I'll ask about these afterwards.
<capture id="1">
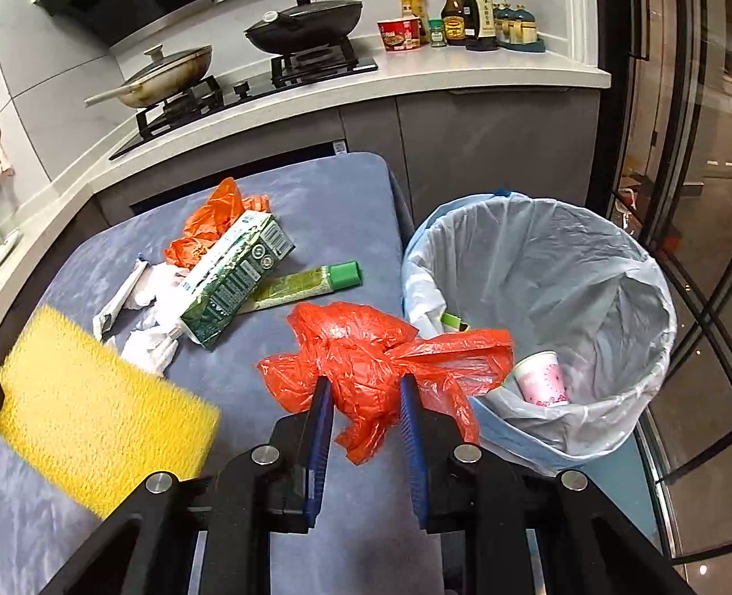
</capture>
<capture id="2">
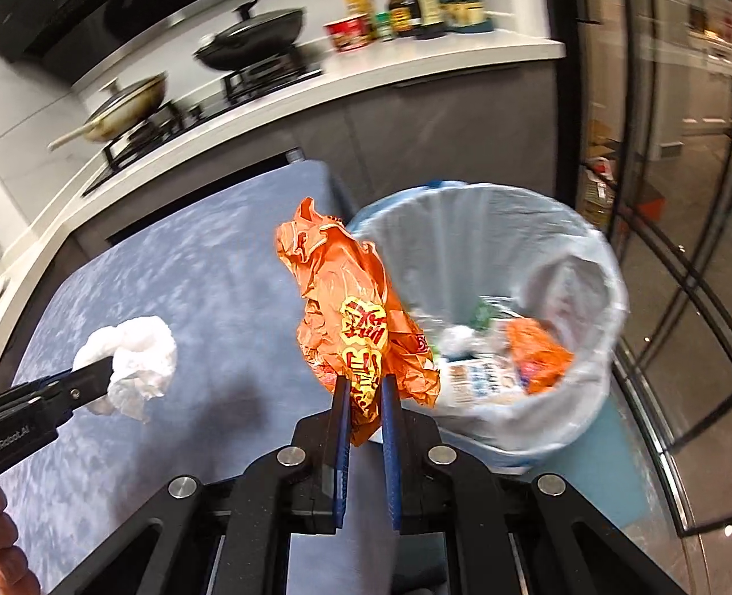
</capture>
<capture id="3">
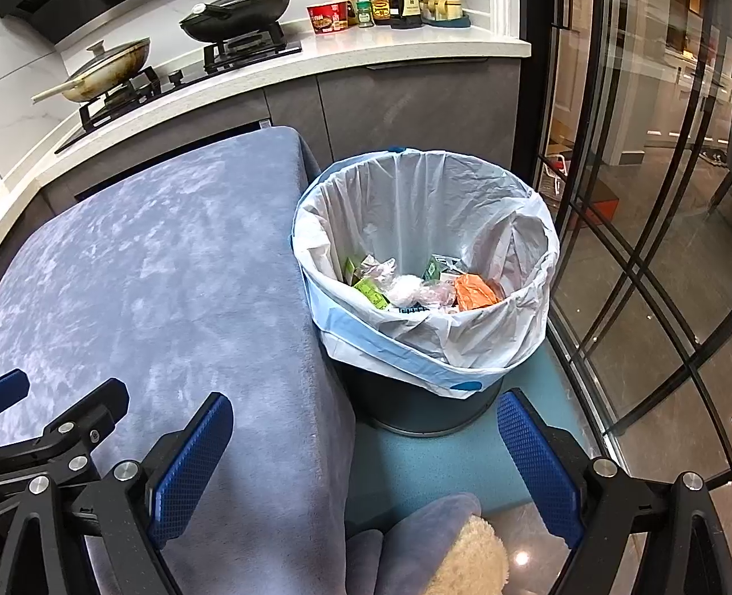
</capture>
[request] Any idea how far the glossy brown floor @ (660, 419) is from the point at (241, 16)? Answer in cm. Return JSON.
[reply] {"result_cm": 157.3}
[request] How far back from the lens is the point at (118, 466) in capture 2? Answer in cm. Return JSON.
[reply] {"result_cm": 23.1}
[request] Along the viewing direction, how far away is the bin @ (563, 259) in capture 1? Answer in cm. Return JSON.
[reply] {"result_cm": 35.6}
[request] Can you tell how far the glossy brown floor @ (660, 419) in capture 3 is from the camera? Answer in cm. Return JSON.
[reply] {"result_cm": 71.5}
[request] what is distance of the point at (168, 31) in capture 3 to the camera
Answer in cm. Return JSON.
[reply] {"result_cm": 83.2}
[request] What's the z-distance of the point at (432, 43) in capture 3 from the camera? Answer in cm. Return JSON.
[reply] {"result_cm": 62.0}
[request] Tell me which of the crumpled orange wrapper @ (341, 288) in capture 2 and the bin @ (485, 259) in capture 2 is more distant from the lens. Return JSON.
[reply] {"result": "bin"}
